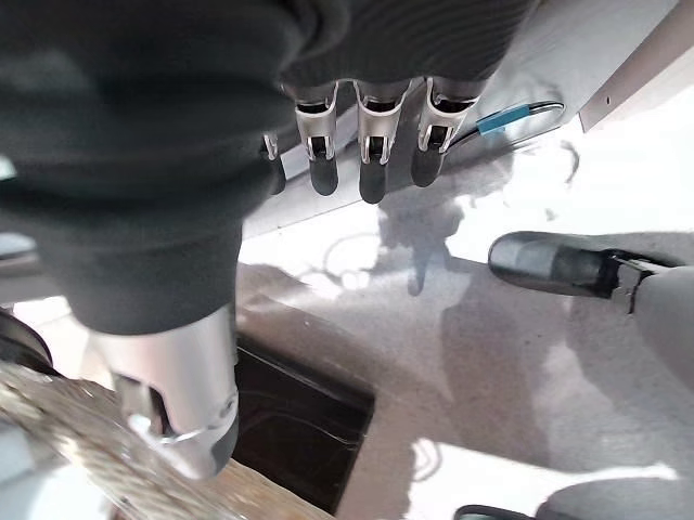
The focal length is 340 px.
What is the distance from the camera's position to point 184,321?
0.065 metres

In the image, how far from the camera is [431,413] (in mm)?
474

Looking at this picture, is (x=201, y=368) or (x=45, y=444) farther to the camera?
(x=45, y=444)

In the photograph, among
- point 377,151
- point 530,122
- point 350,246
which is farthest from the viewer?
point 350,246

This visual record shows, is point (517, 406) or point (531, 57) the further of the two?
point (517, 406)

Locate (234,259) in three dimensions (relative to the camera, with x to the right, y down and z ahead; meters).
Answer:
(-0.019, -0.003, 0.068)

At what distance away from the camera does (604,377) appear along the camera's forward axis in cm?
41.7

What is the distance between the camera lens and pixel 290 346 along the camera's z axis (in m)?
0.534

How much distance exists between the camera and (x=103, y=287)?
0.183ft

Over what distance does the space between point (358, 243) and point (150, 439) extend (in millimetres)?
440

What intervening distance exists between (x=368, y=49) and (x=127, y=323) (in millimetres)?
69

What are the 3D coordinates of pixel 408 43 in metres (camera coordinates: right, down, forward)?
(0.015, -0.046, 0.067)

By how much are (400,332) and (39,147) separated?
473 mm

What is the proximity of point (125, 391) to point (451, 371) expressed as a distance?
1.508 ft

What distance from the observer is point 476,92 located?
0.357 ft

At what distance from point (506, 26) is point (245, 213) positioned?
61 millimetres

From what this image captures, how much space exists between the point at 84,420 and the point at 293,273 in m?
0.371

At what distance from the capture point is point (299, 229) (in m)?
0.525

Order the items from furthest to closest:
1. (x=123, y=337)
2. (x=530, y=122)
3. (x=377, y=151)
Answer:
1. (x=530, y=122)
2. (x=377, y=151)
3. (x=123, y=337)

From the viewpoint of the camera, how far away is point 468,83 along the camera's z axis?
9.4cm

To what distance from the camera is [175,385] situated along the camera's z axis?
0.071 m

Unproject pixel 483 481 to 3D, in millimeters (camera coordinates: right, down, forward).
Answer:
(204, 275, 461)

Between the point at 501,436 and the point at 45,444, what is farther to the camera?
the point at 501,436
